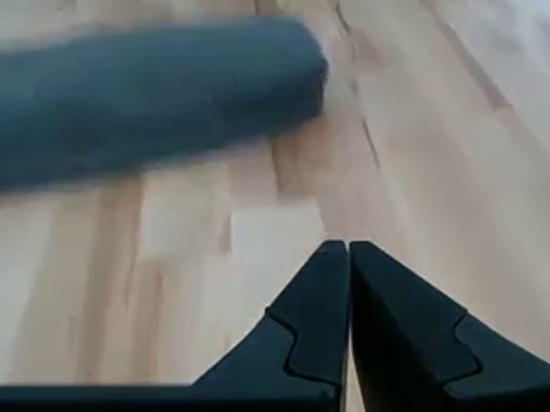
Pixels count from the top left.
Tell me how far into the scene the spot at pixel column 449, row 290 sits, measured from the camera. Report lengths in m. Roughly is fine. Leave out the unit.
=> 0.24
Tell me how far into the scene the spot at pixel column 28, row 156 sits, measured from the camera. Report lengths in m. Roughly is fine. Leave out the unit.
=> 0.30
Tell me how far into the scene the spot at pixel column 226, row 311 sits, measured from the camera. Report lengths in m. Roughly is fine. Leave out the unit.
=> 0.23
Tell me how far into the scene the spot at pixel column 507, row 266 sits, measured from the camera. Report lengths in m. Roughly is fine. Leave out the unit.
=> 0.24
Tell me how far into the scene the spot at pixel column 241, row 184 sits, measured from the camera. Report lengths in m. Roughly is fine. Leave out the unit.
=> 0.30
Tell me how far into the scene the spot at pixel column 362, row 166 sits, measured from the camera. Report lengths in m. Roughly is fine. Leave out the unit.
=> 0.30
